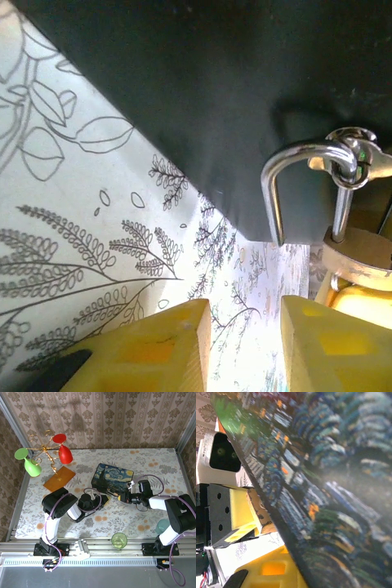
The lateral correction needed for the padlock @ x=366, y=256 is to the right.
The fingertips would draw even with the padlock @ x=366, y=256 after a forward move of 3 cm.
